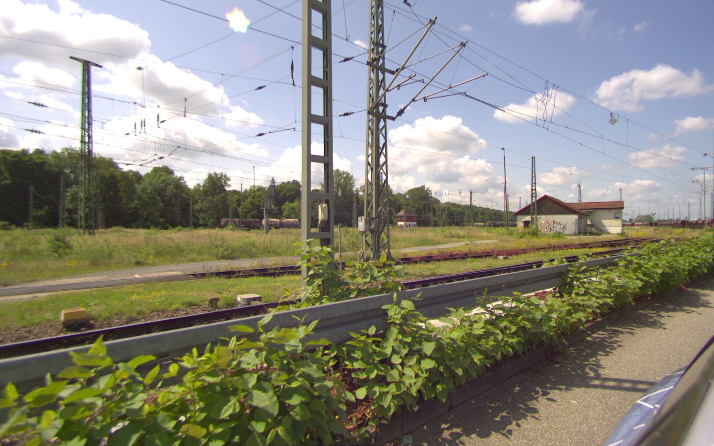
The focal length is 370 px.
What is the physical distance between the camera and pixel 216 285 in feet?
32.9

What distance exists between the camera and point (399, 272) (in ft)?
42.7

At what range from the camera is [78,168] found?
1122 inches

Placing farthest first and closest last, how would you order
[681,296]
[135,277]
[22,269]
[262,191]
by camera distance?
[262,191]
[22,269]
[135,277]
[681,296]

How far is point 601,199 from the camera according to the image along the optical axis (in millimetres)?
74345

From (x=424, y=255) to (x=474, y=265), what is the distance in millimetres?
4935

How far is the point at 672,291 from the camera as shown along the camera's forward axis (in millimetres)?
7772

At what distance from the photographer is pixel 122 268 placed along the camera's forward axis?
14.6m

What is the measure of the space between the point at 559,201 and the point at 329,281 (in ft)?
198

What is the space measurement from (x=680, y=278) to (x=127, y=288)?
41.2 ft

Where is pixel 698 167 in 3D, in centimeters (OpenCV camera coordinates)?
(2719, -390, 2900)

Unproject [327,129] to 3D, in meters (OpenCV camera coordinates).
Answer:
(-0.27, -0.94, 4.04)

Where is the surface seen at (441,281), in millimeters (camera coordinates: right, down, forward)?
(2749, 1861, 11305)

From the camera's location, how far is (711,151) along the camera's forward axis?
2879cm

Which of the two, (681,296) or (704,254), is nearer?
(681,296)

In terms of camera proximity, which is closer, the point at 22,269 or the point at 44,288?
the point at 44,288

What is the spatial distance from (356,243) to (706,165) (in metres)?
27.9

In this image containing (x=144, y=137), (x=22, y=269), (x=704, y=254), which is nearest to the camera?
(x=704, y=254)

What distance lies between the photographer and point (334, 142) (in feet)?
13.1

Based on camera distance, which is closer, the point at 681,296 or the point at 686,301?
the point at 686,301

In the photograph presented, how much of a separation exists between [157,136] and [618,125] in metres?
26.5

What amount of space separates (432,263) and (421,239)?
17.2 metres

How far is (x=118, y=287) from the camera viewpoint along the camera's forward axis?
379 inches
